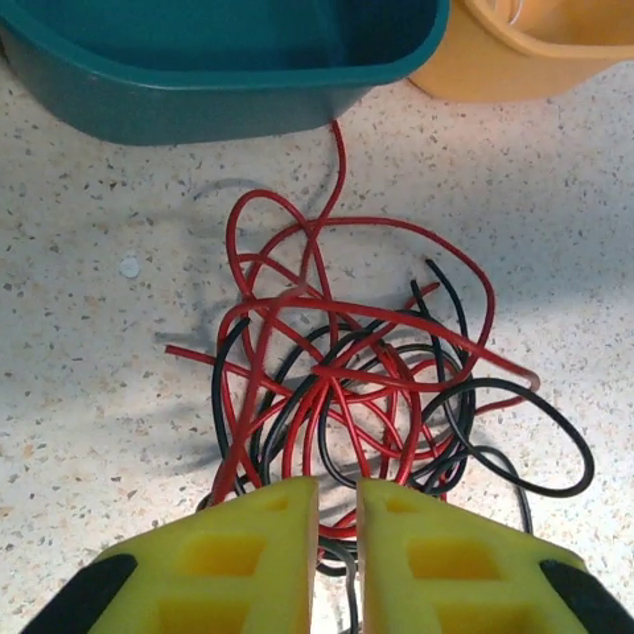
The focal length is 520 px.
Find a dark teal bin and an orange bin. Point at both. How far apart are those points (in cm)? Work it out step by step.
Dark teal bin: at (135, 71), depth ≈ 13.8 cm
Orange bin: at (505, 49), depth ≈ 21.6 cm
Gap across the image ≈ 13.5 cm
Depth gap = 21.6 − 13.8 = 7.8 cm
Distance = √(gap across the image² + depth gap²) = √(13.5² + 7.8²) = 15.6 cm
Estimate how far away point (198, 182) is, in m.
0.209
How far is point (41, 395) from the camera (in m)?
0.173
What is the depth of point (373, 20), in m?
0.221
